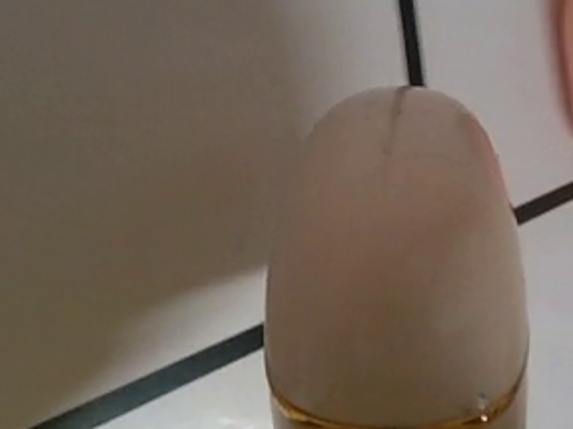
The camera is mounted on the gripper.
- Depth of the surface at column 20, row 222 from the viewer (centimeters)? Just the number.
= 9.8
- The surface at column 48, row 54 from the surface at column 92, row 394, distance (centimeters)? Just the number.
= 4.3
- Calculate the distance from the surface at column 196, row 78 to the surface at column 140, row 190. Answer in centimeters. Just the number.
= 1.7
- What's the camera's distance to the surface at column 566, row 278 (centimeters)? Just the number.
= 15.9
- Taking depth into account, what's the distance between the surface at column 566, row 278 and the surface at column 20, row 222 (centimeters)? Just the number.
= 10.9
